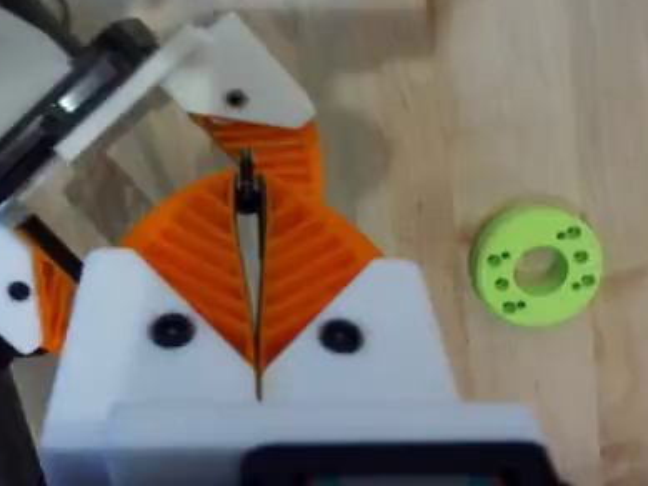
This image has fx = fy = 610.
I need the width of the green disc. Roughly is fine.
0.09m
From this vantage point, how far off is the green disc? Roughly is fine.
0.43m
